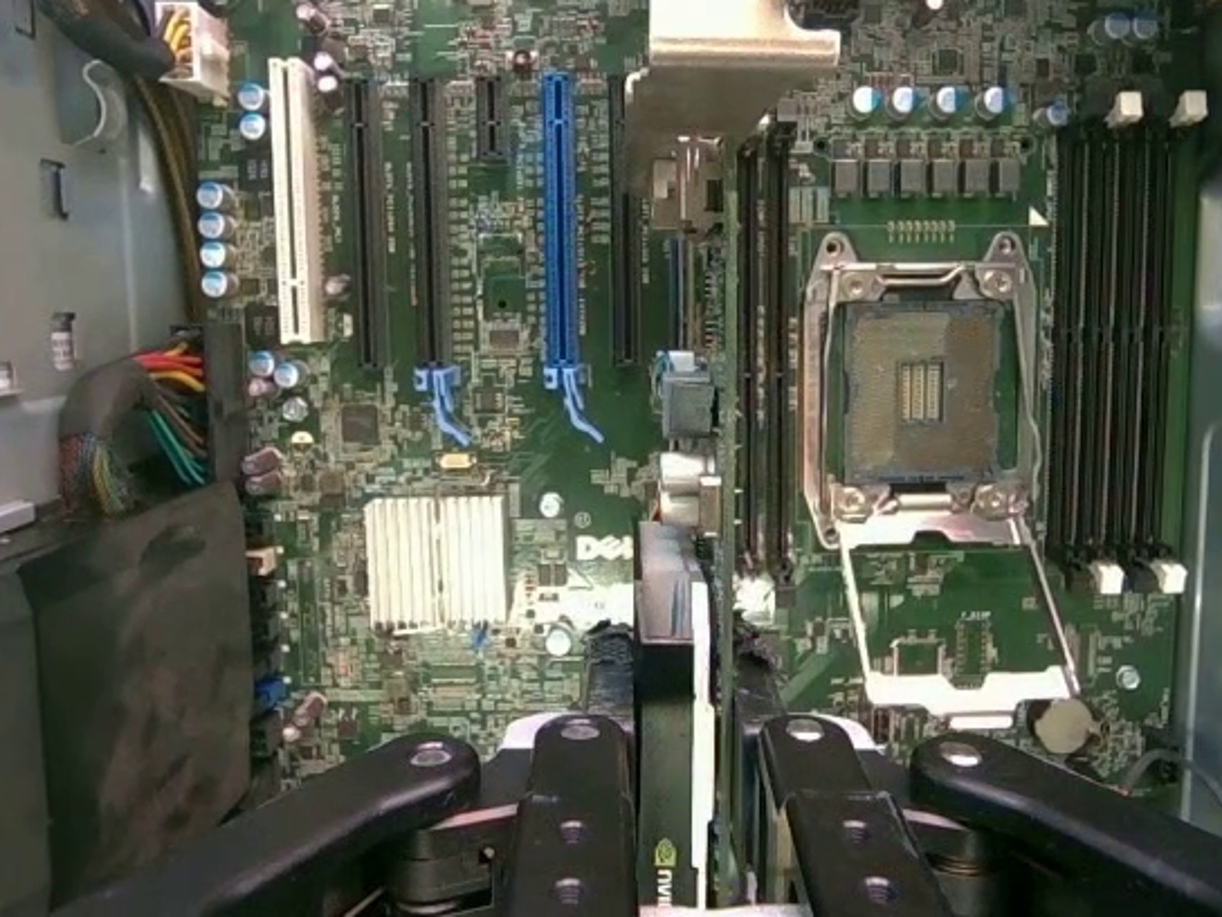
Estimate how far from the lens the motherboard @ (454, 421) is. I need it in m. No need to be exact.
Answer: About 0.29 m
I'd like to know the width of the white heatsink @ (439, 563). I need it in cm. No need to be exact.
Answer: About 5 cm
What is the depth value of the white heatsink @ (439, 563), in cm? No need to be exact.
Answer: About 29 cm
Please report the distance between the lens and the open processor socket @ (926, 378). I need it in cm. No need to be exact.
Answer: About 29 cm
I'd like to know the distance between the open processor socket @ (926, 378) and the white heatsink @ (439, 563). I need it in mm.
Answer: About 169 mm
